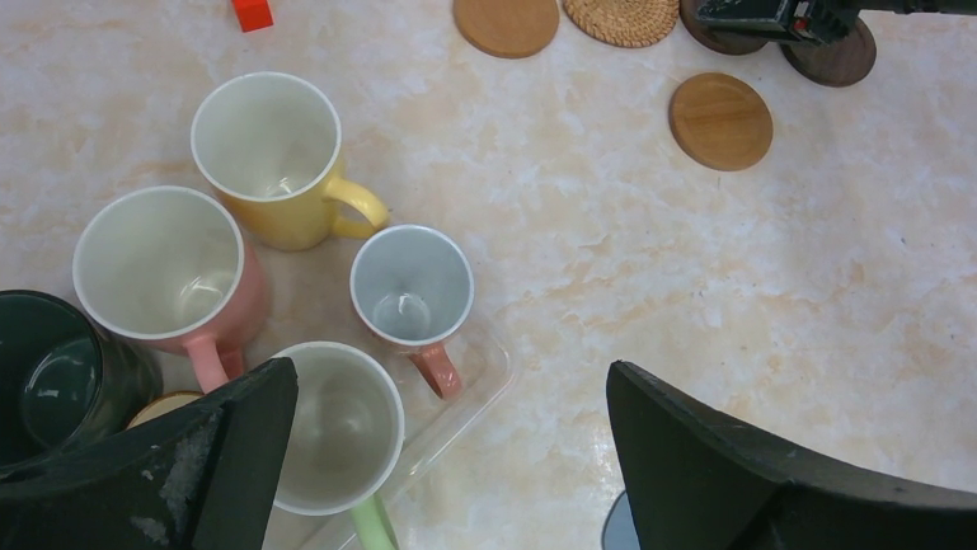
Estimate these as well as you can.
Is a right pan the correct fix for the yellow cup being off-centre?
no
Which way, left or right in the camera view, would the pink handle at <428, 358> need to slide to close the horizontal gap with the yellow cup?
left
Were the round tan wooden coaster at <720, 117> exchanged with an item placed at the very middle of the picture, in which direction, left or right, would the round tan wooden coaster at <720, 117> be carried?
left
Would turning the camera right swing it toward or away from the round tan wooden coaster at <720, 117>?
toward
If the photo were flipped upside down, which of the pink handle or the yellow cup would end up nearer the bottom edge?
the yellow cup
